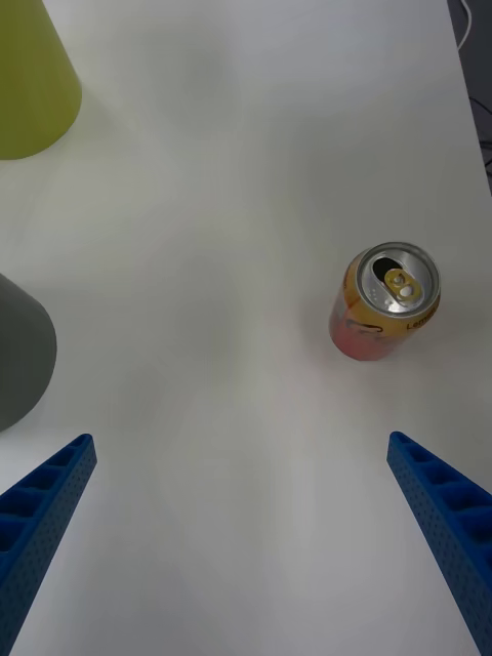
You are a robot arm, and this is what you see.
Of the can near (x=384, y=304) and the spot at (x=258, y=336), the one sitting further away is the spot at (x=258, y=336).
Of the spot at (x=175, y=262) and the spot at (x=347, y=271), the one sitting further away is the spot at (x=175, y=262).
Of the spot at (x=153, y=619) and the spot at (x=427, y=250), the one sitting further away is the spot at (x=427, y=250).
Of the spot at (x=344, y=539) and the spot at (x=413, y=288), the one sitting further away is the spot at (x=344, y=539).
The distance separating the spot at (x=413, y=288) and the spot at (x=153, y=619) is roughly 33.3 cm.
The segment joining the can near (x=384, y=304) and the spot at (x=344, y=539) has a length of 20.2 cm.
